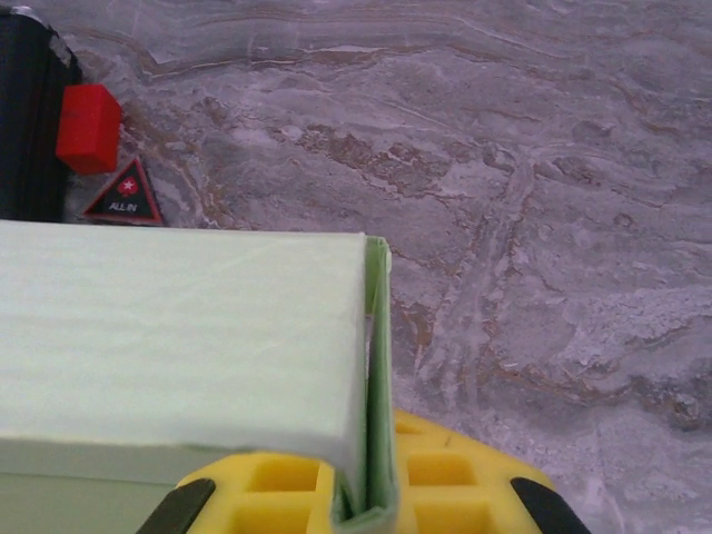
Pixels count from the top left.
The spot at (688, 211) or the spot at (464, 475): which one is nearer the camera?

The spot at (464, 475).

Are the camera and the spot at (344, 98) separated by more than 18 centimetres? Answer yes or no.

Yes.

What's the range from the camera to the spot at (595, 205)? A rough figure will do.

33 centimetres.

